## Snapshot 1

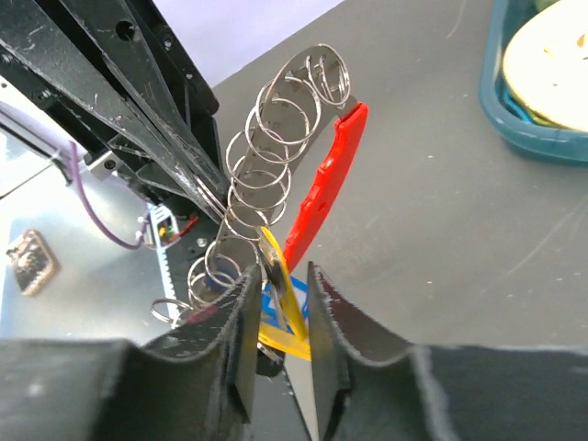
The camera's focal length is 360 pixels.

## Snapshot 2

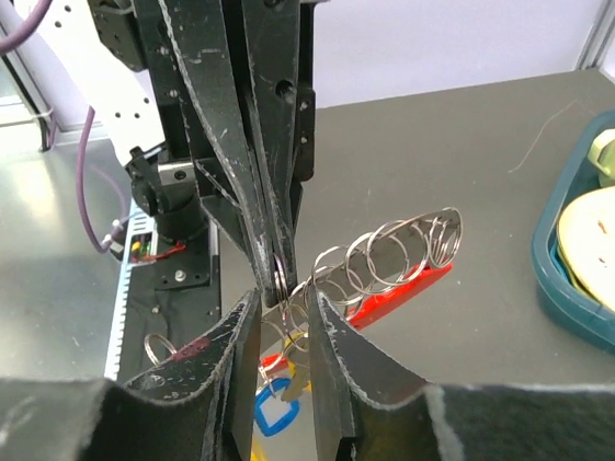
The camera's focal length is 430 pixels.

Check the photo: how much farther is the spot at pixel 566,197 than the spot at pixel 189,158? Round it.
28 centimetres
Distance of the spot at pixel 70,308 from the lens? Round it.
52 centimetres
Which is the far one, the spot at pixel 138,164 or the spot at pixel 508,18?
The spot at pixel 508,18
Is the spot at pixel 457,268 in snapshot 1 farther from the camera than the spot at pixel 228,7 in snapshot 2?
Yes
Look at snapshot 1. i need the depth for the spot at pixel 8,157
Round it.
90 centimetres
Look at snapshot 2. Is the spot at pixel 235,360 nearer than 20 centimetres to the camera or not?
Yes
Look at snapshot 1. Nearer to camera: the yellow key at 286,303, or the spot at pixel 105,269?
The yellow key at 286,303
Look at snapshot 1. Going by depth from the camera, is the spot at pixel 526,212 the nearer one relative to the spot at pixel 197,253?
Yes
